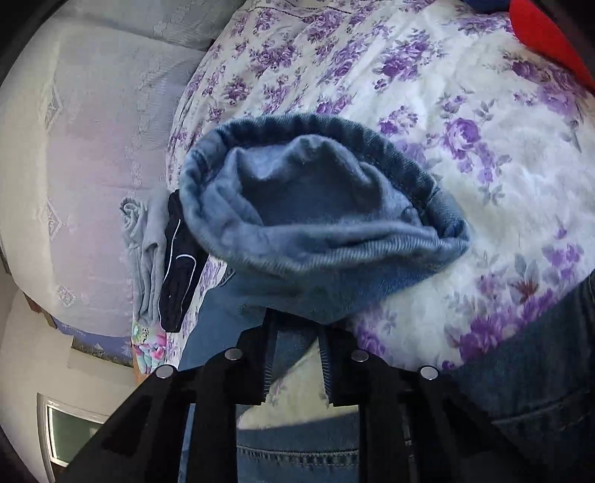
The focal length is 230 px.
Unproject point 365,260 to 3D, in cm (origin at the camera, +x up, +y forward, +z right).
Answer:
(-0.6, 7.4, 2.3)

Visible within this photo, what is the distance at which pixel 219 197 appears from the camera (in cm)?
8.4

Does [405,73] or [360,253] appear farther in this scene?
[405,73]

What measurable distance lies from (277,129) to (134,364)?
4.197 ft

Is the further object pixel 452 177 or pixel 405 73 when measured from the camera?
pixel 405 73

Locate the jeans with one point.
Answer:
[319, 223]

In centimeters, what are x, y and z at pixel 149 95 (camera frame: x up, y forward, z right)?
(37.5, 40.0, -36.9)

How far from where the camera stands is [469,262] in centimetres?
6.1

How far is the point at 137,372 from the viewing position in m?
0.759

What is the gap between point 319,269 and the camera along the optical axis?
77 millimetres

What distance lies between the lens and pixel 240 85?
0.353 metres

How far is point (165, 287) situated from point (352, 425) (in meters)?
0.385

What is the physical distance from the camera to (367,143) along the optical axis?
3.59 inches

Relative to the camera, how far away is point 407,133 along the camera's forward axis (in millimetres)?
97

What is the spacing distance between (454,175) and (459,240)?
0.027m

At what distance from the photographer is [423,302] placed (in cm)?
7.3

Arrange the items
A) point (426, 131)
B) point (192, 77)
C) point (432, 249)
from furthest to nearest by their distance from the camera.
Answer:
point (192, 77)
point (426, 131)
point (432, 249)

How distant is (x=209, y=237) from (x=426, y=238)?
7.4 cm
